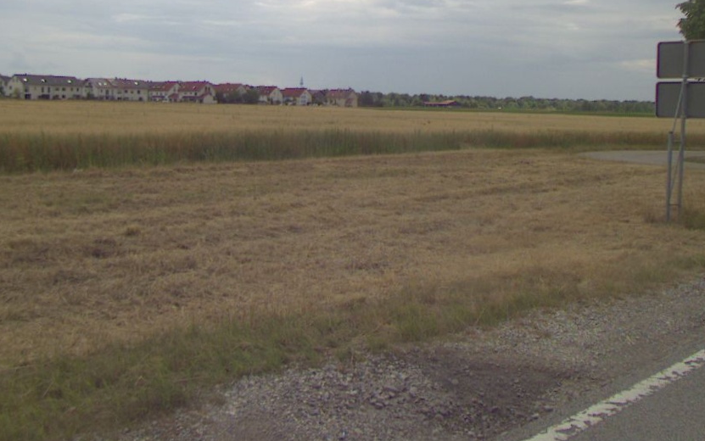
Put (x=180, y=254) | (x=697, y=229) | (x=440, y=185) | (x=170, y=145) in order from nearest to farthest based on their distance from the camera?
1. (x=180, y=254)
2. (x=697, y=229)
3. (x=440, y=185)
4. (x=170, y=145)

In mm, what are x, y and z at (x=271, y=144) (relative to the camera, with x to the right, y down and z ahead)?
(-2606, -2323, 26642)

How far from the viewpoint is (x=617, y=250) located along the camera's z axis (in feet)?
34.3

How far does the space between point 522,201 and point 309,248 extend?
291 inches

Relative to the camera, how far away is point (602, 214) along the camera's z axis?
560 inches

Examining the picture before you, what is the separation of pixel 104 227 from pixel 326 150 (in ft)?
56.2

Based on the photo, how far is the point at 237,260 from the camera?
29.0ft

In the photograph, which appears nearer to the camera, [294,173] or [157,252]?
[157,252]

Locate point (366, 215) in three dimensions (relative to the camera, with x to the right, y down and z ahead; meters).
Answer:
(0.21, -0.08, 13.18)

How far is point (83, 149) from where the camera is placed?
20840 millimetres

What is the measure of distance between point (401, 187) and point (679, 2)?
24501mm

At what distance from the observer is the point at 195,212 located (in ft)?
42.4

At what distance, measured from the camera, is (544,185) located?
19080 mm

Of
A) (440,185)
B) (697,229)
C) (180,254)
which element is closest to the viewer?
(180,254)

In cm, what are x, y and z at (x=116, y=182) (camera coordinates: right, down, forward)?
(-455, -69, 1598)

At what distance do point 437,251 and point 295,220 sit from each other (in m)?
2.83

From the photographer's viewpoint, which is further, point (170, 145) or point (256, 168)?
point (170, 145)

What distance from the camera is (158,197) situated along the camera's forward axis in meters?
14.7

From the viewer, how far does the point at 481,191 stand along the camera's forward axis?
17955mm

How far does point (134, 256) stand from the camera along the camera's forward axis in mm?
8731

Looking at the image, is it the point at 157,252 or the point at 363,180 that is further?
the point at 363,180

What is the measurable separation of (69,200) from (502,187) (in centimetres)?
940

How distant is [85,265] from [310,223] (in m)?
4.39
